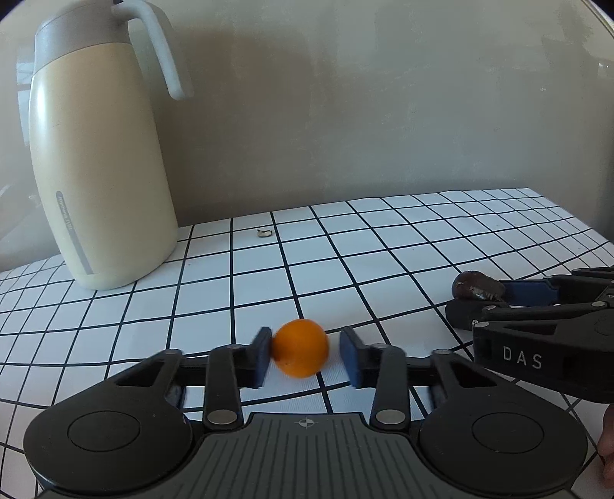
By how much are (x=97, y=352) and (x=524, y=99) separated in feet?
2.198

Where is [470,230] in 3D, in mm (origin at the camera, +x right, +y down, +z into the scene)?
(185, -39, 286)

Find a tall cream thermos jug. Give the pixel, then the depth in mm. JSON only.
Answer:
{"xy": [100, 173], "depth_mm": 174}

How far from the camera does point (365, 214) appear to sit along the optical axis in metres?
0.322

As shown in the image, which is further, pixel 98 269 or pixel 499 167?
pixel 499 167

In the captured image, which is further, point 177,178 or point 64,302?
point 177,178

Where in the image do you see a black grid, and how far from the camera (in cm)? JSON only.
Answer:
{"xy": [384, 250], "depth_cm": 26.0}

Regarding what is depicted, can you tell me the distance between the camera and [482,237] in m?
0.271

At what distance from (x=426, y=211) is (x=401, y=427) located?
314 millimetres

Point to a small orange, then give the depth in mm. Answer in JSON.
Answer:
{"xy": [301, 353], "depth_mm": 131}

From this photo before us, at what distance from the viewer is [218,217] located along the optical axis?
1.144 ft

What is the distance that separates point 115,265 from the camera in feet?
0.696

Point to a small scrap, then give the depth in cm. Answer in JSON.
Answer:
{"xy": [264, 232], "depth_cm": 29.3}

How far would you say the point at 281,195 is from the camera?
1.161 feet

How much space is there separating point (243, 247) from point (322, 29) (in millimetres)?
271

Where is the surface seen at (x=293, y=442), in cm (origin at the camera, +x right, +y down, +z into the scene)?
(-0.3, 3.8, 5.3)

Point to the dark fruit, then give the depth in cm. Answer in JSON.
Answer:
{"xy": [476, 288], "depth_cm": 16.0}

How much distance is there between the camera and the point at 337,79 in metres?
0.289

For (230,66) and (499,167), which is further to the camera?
(499,167)

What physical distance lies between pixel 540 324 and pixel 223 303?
0.203 metres

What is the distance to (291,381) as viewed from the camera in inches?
6.03

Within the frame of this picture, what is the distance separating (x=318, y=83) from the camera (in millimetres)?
288
